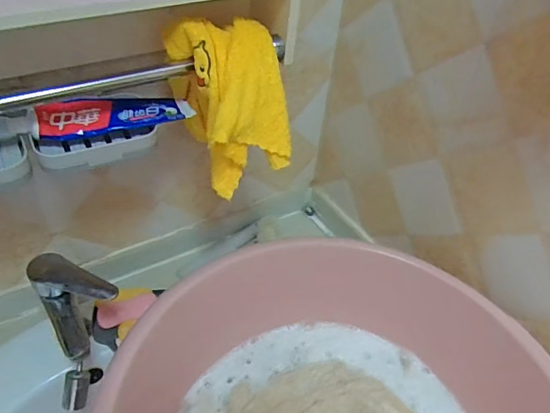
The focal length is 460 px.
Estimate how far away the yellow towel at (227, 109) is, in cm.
50.9
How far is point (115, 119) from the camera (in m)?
0.487
